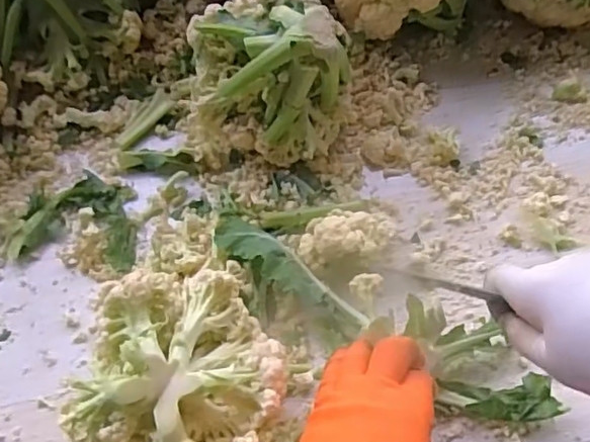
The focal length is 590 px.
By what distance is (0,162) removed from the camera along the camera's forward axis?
1.861 feet

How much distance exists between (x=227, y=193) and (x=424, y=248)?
0.189 metres

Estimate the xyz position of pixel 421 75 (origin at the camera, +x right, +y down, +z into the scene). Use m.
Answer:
(0.140, -0.161, 0.649)

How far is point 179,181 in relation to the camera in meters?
0.574

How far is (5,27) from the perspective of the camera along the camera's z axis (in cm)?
56.8

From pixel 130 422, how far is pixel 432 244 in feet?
0.965

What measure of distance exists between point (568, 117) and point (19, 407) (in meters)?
0.582

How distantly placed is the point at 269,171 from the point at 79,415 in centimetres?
27.6

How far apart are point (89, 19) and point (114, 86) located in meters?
0.068

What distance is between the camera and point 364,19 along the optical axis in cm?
62.5

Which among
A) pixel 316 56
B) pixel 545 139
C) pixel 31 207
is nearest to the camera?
pixel 316 56

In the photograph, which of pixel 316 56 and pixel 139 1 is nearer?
pixel 316 56

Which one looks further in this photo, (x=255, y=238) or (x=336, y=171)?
(x=336, y=171)

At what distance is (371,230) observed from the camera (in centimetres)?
48.9

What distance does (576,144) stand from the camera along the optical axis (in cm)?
59.9

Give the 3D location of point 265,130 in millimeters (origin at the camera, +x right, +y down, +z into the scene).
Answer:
(-27, -84, 550)

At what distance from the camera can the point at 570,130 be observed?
0.610m

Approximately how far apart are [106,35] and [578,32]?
1.731ft

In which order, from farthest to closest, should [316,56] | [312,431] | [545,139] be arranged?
[545,139]
[316,56]
[312,431]

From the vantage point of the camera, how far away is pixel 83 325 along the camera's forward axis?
1.634 feet

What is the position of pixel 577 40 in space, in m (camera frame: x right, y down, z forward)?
(0.323, -0.206, 0.667)

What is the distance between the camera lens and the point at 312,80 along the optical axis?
0.506 meters
